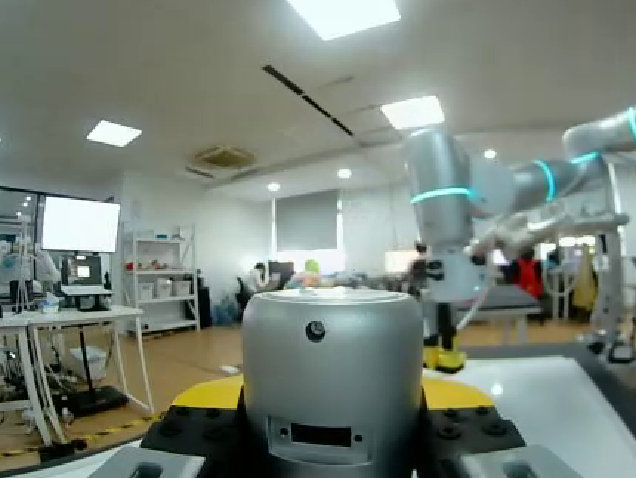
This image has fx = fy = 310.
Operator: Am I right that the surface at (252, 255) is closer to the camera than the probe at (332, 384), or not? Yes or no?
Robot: No
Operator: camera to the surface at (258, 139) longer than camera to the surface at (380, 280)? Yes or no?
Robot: No
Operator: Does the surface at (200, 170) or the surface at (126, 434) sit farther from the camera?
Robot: The surface at (200, 170)
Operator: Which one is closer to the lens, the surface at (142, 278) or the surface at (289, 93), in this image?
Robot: The surface at (289, 93)
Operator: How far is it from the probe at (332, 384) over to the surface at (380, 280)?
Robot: 5.01 m
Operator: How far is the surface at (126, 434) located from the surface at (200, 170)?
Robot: 4.13 m
